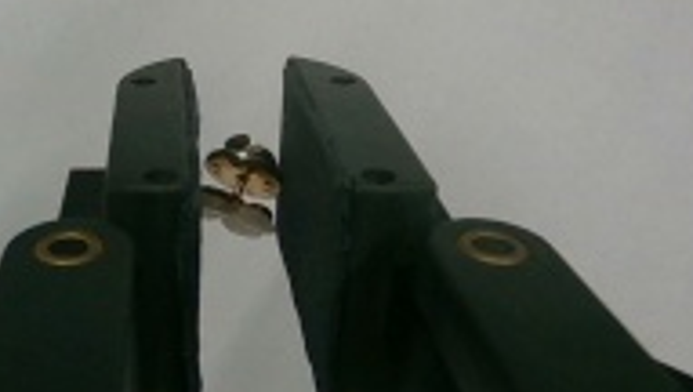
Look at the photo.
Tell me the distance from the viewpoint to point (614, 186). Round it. 17 cm
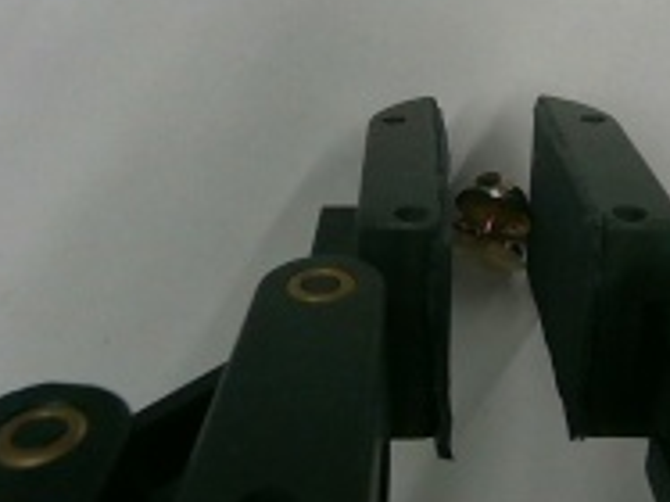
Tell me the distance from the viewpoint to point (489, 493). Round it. 11 cm
